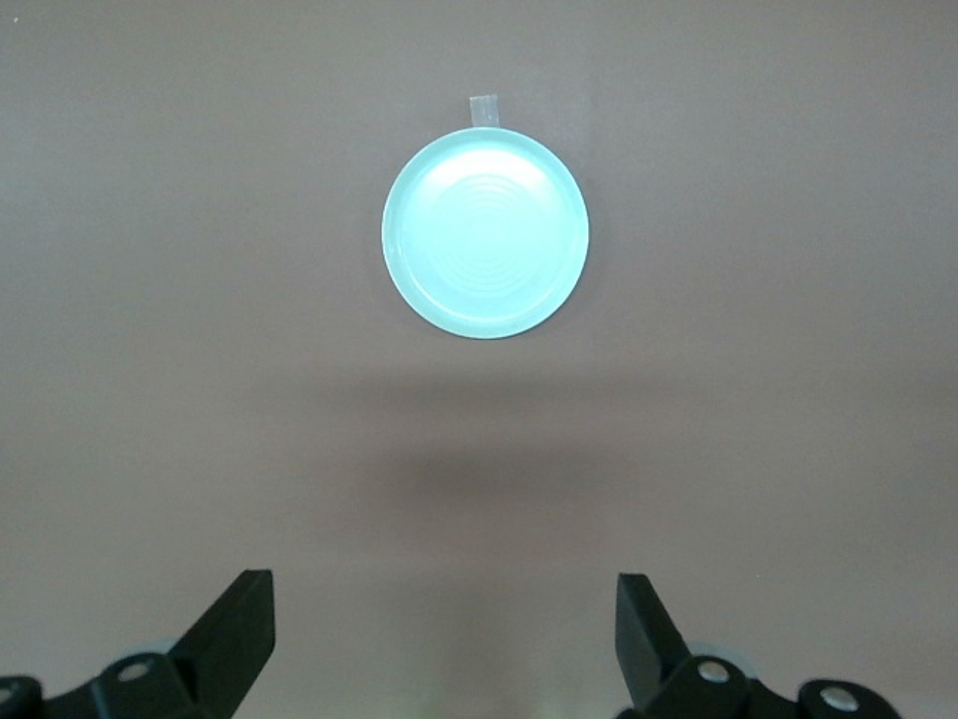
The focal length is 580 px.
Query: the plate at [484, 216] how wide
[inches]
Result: 7.3 inches
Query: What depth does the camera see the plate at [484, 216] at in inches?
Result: 20.6 inches
